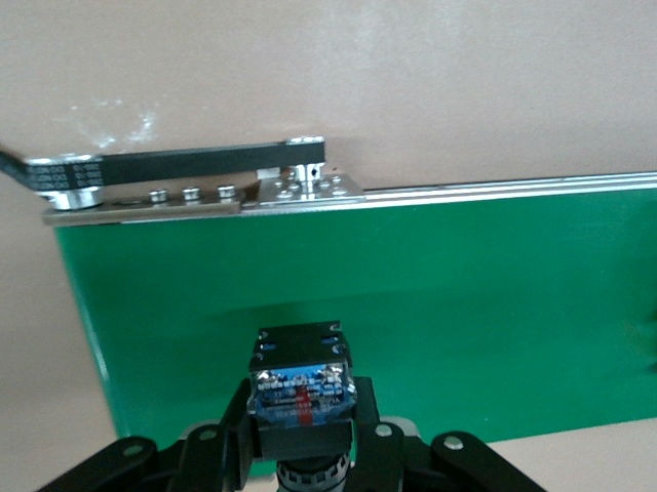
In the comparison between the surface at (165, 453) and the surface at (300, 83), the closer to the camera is the surface at (165, 453).
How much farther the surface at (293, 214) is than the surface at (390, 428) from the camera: 5.5 cm.
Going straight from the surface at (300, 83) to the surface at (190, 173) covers 8.6 cm.
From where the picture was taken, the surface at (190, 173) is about 17.4 cm away.
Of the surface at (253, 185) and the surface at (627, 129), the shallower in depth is the surface at (253, 185).
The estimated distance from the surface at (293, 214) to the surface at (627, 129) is 23.4 cm.
